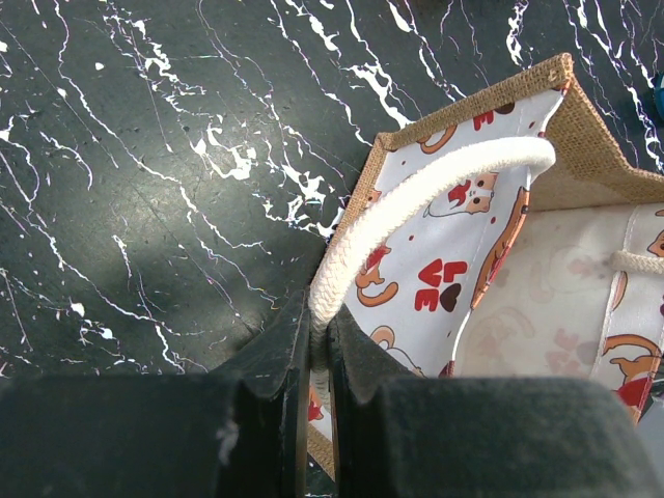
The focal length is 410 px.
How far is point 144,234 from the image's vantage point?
25.3cm

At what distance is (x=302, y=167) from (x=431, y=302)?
5.72 inches

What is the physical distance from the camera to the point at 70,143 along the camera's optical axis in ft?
0.78

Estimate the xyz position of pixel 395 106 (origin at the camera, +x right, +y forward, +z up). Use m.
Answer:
(0.057, 0.324, 0.116)

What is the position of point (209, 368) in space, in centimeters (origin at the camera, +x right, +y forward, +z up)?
(-7.7, 27.0, -7.8)

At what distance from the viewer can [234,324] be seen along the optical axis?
276mm

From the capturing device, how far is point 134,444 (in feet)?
0.10

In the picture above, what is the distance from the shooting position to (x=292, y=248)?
0.956 ft

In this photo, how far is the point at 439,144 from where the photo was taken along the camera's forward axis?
0.817 feet

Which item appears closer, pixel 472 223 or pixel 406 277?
pixel 472 223

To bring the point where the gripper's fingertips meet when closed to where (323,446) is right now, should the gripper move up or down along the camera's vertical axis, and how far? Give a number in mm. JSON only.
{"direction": "down", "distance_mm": 109}

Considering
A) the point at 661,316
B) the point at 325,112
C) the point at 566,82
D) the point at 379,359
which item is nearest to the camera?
the point at 379,359

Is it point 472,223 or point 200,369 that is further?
point 200,369

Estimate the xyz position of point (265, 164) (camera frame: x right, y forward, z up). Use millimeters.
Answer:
(-41, 283, 61)

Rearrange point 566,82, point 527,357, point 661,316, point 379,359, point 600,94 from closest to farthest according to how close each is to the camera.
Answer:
point 379,359 → point 566,82 → point 661,316 → point 527,357 → point 600,94

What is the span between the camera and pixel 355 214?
30.5 cm

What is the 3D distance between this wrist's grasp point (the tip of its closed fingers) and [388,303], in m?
0.09

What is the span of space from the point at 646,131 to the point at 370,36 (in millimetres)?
358

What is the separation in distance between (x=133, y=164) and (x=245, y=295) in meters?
0.11

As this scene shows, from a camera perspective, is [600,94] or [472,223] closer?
[472,223]

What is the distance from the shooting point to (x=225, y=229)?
0.27m

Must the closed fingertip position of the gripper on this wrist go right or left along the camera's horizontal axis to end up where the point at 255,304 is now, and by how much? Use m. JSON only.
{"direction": "left", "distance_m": 0.046}

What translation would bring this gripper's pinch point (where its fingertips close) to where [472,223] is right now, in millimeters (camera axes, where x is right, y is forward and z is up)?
(73, 46, 32)

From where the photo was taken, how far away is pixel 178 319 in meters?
0.26

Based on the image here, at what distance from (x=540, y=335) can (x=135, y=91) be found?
30.2 centimetres

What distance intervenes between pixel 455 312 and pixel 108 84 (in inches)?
9.37

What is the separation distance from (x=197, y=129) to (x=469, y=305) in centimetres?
20.0
